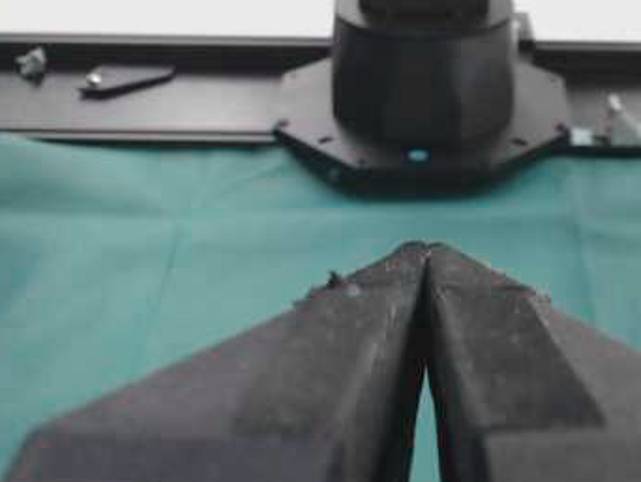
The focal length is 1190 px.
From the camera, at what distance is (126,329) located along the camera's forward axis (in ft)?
1.833

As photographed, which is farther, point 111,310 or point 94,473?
point 111,310

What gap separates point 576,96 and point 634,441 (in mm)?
752

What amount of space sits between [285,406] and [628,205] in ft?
1.999

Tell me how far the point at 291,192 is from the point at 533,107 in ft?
0.559

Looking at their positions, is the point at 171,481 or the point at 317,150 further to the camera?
the point at 317,150

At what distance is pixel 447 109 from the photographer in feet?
2.189

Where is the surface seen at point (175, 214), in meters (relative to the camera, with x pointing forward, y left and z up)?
(0.642, 0.077, 0.014)

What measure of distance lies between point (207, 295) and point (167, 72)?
0.829 feet

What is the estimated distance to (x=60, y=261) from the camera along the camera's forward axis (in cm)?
60.4

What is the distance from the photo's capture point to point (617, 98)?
2.558 feet

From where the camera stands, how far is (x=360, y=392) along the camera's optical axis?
7.4 cm

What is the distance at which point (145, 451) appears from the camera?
0.061 m

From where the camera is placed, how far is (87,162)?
0.681 metres

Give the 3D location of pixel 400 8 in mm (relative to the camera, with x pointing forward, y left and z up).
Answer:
(651, -44, 127)

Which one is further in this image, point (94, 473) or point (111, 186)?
point (111, 186)

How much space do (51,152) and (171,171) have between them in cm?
6.8

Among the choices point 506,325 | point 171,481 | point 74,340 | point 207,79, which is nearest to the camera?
point 171,481

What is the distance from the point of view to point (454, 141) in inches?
26.56

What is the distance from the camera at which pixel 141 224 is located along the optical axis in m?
0.633

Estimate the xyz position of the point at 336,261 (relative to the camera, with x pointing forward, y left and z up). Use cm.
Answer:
(60.8, -0.8, -1.0)

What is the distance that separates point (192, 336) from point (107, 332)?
0.038 metres

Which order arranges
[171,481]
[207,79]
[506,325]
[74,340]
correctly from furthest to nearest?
[207,79], [74,340], [506,325], [171,481]
